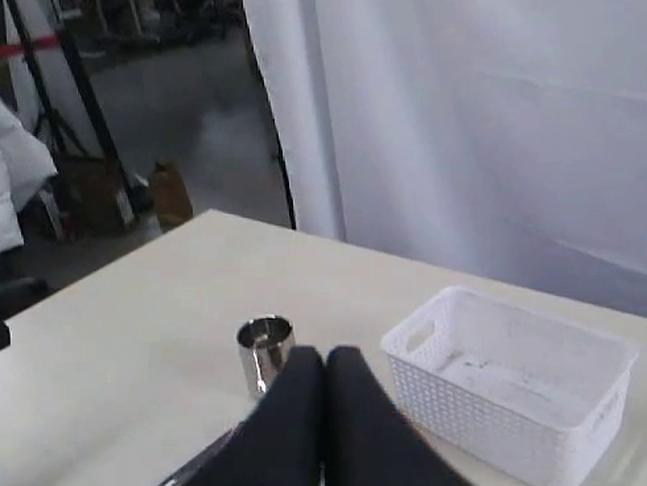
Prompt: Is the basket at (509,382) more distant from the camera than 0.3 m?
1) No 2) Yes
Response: 2)

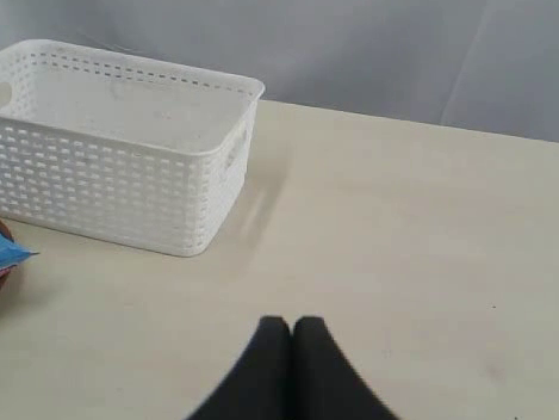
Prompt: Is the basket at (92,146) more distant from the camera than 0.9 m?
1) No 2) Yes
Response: 1)

